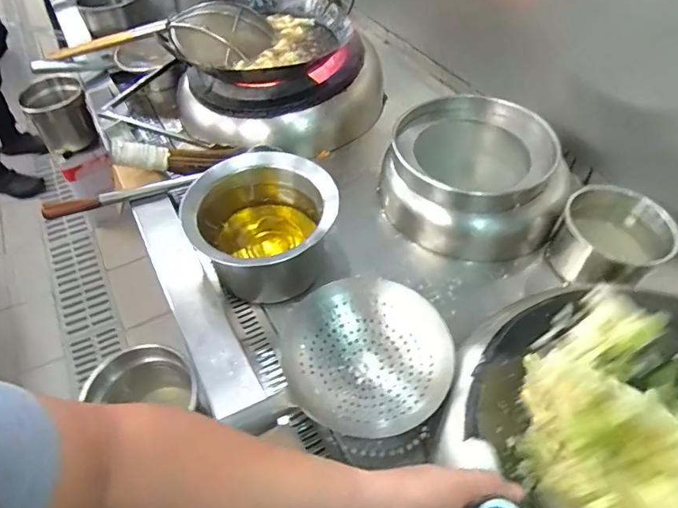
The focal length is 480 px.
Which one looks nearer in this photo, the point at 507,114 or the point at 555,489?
the point at 555,489

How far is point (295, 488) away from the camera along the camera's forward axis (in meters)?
0.384

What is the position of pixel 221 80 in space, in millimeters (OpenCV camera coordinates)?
(-279, -410, 1087)

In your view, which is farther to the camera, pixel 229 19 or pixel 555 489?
pixel 229 19

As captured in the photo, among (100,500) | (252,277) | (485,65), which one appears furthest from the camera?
(485,65)

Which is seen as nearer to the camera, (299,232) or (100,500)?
(100,500)

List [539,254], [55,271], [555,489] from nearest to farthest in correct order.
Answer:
[555,489] → [539,254] → [55,271]

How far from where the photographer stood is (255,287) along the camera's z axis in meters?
0.861

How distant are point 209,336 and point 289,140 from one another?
0.525 m

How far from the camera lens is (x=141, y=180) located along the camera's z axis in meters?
1.003

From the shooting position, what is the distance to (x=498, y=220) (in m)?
0.909

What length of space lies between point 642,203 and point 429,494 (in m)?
0.681

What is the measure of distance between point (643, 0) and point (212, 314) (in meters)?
1.094

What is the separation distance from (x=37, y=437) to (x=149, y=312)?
1.438 meters

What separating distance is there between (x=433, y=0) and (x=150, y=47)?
83.7 centimetres

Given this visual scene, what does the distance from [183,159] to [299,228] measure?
12.86 inches

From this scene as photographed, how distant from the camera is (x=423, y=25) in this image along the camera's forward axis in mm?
1498

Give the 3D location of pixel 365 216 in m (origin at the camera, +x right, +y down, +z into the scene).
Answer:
(0.053, -0.079, 1.007)

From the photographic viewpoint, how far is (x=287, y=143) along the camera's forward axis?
1.089m

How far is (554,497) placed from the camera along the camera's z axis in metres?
0.454

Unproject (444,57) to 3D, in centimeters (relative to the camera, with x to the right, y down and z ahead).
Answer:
(32.7, -62.0, 149.6)

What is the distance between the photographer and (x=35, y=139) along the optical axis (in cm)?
210.0

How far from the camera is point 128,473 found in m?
0.341
